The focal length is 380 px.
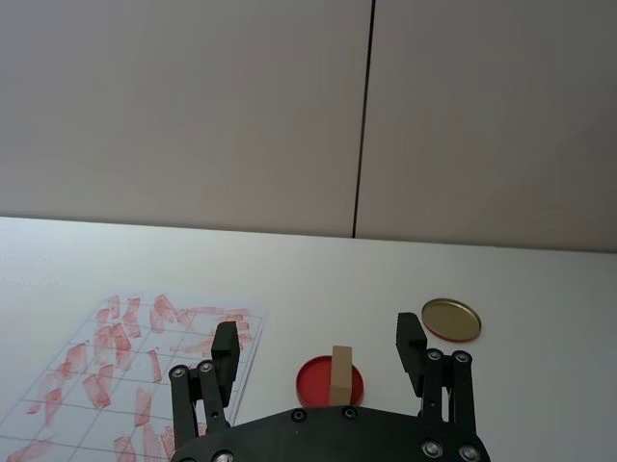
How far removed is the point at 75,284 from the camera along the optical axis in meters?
0.489

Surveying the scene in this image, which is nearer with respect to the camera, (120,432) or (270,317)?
(120,432)

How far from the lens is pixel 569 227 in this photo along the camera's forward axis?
56.5 cm

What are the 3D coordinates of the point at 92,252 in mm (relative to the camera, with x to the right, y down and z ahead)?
(-313, 31, 539)

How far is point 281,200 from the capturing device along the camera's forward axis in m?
0.567

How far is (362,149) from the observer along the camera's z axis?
0.529m

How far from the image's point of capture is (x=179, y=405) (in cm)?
13.8

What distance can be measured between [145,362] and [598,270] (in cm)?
63.3

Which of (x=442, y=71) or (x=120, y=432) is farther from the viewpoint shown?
(x=442, y=71)

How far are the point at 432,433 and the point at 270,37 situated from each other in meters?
0.479

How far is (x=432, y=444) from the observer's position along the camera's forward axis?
103 millimetres

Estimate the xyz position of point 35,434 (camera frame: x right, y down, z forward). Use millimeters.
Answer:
(-250, 185, 341)

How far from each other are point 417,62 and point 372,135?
0.346 feet

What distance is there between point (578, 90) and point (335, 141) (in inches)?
12.44

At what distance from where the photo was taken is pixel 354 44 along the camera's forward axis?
46.9cm

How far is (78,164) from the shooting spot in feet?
1.830

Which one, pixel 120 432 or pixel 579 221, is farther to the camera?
pixel 579 221
